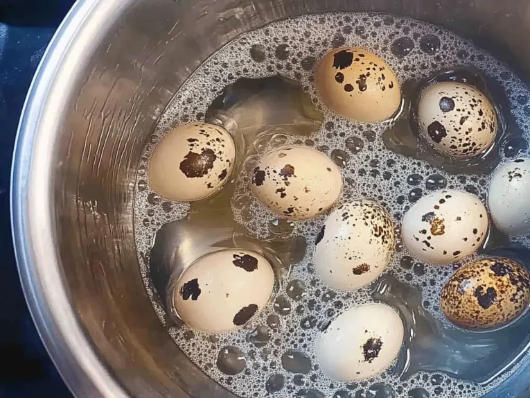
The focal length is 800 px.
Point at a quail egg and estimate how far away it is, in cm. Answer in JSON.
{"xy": [224, 290], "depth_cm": 24.8}
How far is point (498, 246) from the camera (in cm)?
27.0
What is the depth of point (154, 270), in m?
0.269
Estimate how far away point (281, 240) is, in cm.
27.2
